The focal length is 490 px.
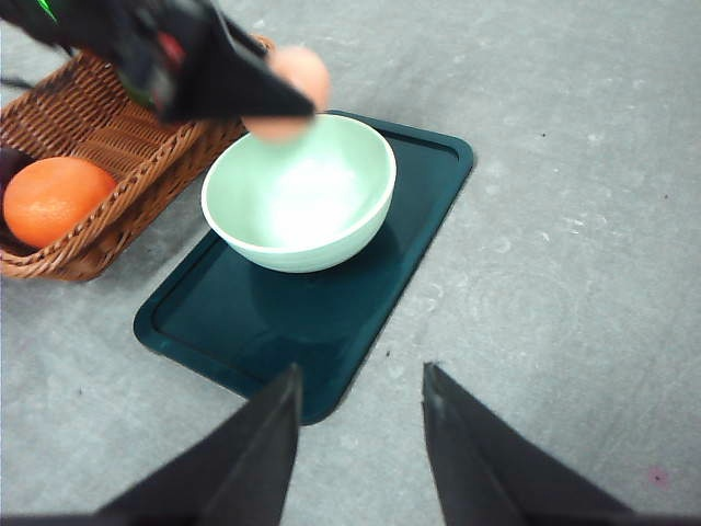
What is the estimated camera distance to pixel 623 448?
268 mm

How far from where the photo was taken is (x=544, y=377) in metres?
0.296

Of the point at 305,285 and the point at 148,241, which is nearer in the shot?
the point at 305,285

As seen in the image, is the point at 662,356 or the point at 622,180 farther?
the point at 622,180

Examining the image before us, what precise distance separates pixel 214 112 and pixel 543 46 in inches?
14.82

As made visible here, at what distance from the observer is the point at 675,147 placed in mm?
395

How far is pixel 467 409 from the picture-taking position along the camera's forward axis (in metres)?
0.098

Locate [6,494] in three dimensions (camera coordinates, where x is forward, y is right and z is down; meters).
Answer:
(0.290, -0.209, 0.138)

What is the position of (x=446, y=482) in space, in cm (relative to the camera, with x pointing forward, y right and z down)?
(10.0, 1.7, 4.4)

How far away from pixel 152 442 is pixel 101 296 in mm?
131

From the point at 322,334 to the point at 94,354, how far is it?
16.0 centimetres

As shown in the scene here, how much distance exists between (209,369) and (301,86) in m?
0.183

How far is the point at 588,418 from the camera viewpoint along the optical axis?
27.9 cm

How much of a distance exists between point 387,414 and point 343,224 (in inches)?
5.82

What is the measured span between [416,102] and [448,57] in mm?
78

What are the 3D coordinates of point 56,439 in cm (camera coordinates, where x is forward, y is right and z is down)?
(30.9, -18.8, 11.1)

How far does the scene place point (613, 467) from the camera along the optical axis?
0.863 feet

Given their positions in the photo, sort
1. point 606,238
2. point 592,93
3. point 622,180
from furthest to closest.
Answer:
1. point 592,93
2. point 622,180
3. point 606,238

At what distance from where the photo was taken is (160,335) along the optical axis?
1.108 feet

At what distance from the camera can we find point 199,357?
12.74 inches

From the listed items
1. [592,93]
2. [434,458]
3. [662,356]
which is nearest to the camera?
[434,458]

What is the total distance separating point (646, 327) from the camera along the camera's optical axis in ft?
1.010
